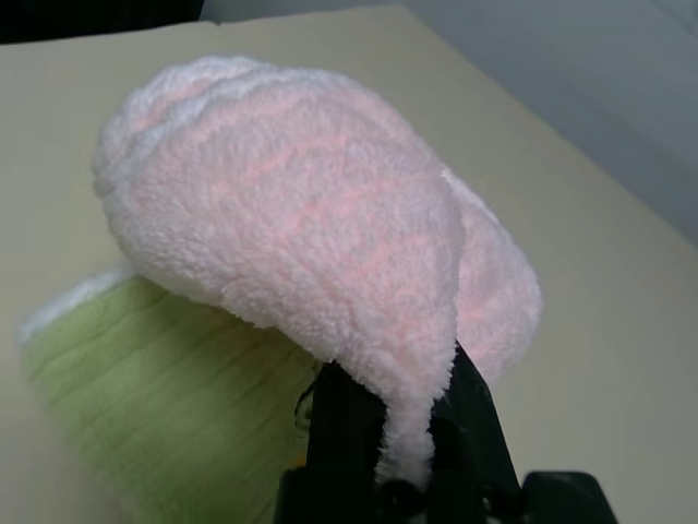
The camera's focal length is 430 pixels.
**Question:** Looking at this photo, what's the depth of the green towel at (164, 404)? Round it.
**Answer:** around 0.16 m

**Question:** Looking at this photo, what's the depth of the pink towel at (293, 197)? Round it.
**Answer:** around 0.09 m

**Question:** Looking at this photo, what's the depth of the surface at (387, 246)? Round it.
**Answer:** around 0.09 m

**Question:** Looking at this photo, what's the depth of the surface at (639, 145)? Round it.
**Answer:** around 0.73 m

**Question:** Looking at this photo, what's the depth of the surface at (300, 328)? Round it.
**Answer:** around 0.09 m

